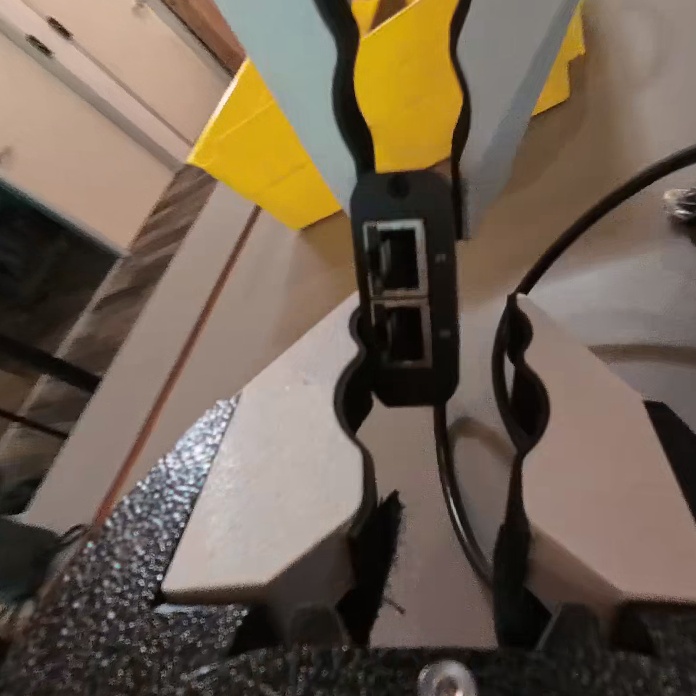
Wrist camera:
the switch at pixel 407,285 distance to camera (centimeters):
10.7
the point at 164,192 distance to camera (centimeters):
445.7
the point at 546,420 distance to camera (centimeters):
8.2
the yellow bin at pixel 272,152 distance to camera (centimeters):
39.5
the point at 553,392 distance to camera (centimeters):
8.8
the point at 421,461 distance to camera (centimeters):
23.6
